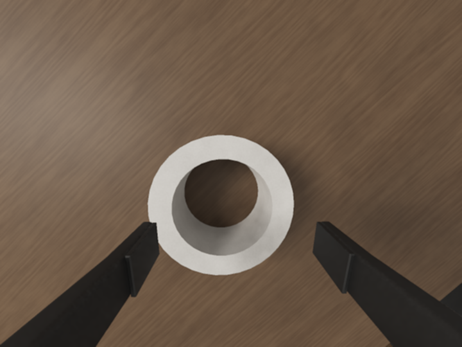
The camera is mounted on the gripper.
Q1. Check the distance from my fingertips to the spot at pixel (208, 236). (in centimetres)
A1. Looks like 6.8 centimetres.

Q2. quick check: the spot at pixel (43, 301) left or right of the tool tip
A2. My answer: left.

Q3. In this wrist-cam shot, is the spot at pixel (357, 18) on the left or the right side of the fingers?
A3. right

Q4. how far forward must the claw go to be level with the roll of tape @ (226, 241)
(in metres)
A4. Still 0.048 metres.

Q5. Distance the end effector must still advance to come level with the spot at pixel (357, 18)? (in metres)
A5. Approximately 0.098 metres.

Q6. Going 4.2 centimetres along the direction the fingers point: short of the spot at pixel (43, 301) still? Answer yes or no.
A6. yes

